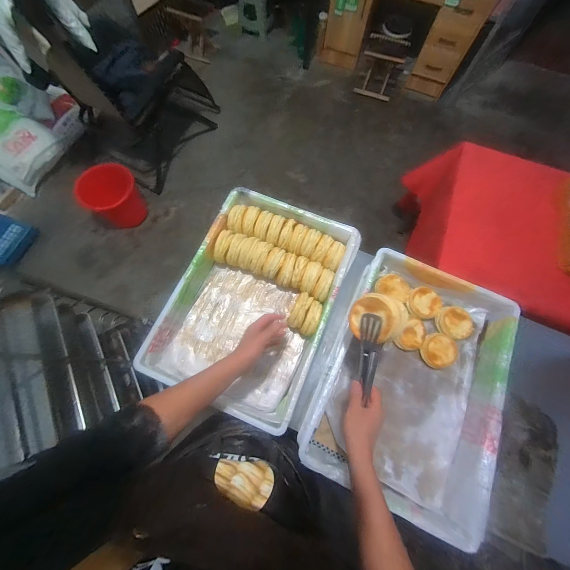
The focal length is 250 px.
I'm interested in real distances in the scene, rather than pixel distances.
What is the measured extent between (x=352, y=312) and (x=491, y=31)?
8.537ft

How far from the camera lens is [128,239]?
1.831 metres

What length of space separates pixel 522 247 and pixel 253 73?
219.5 cm

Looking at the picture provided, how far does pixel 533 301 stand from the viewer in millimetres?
1042

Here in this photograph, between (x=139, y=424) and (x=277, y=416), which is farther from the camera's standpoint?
(x=277, y=416)

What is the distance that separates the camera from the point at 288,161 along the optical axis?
2.122 metres

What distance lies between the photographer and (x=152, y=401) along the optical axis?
0.437 meters

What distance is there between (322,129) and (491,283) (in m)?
1.721

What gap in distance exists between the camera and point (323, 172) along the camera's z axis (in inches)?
81.22

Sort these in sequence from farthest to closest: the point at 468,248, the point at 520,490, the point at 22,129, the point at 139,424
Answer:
the point at 22,129 → the point at 468,248 → the point at 520,490 → the point at 139,424

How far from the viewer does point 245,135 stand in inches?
82.95

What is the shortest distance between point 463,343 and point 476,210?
59.9cm

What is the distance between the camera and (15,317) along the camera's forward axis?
2.858 feet

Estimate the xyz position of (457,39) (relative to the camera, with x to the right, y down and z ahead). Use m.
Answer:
(1.295, -1.851, 1.911)

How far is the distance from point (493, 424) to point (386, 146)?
203.5cm

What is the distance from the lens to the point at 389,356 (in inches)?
29.58

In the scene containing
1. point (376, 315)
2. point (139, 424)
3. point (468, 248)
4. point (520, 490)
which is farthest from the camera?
point (468, 248)

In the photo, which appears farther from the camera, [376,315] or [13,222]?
[13,222]

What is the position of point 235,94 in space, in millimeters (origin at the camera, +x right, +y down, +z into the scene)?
(-402, -1532, 2042)

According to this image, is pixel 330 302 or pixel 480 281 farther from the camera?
pixel 480 281

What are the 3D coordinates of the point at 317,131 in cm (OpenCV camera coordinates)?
(26.8, -127.1, 209.7)

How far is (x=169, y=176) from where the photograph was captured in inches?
77.72

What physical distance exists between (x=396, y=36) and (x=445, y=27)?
34.7 centimetres
